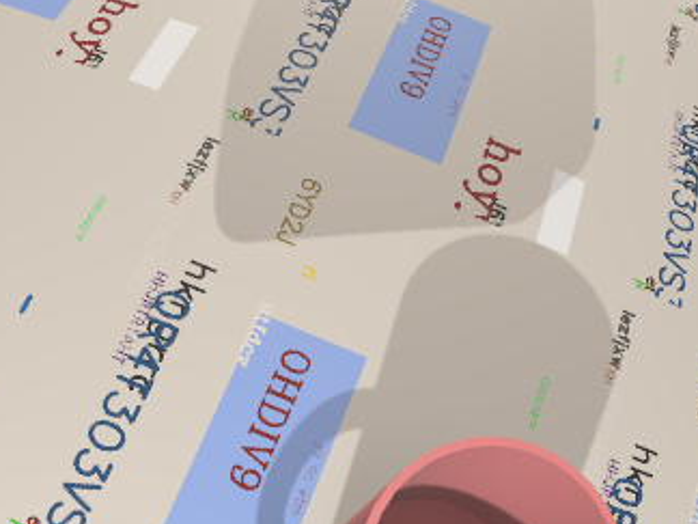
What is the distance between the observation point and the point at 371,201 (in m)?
0.388

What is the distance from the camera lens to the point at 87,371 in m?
0.328

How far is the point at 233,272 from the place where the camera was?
35.9 centimetres

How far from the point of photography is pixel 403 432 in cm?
33.9

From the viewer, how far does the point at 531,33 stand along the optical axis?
45.9 cm

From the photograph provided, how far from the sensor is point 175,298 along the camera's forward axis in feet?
1.145
